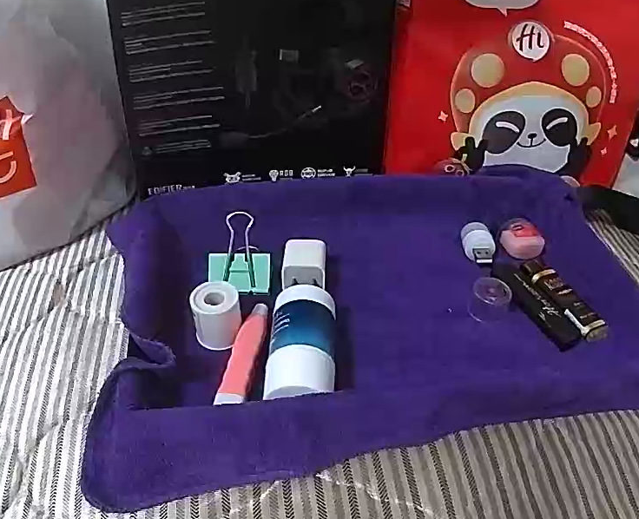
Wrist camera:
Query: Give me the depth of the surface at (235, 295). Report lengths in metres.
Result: Roughly 0.305 m from the viewpoint.
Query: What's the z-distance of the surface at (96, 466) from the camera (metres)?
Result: Estimated at 0.230 m.
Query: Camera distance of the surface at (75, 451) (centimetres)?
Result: 25.7 cm.
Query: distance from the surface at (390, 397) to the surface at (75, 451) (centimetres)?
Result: Estimated: 17.4 cm.
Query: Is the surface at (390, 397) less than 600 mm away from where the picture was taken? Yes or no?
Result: Yes
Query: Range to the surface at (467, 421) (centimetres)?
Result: It's about 26.6 cm away.
